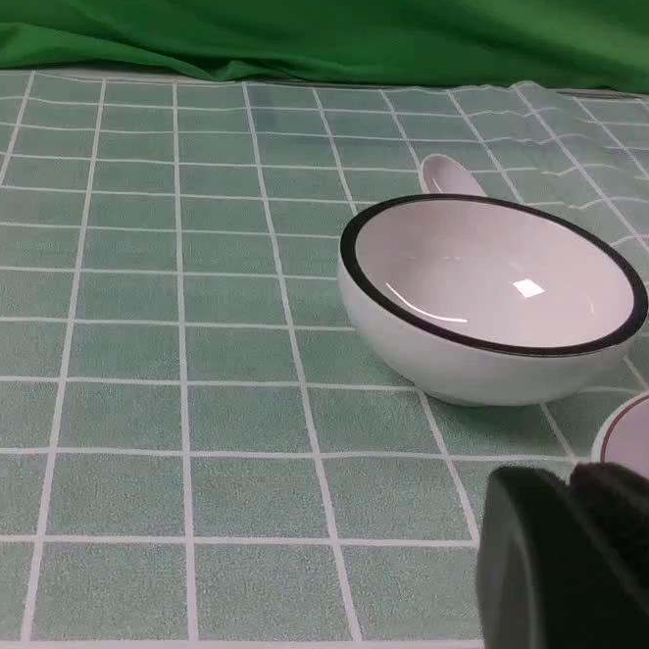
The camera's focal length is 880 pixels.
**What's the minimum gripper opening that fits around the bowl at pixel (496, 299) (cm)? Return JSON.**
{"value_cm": 10.9}

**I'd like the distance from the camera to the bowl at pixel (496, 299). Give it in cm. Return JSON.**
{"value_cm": 37.6}

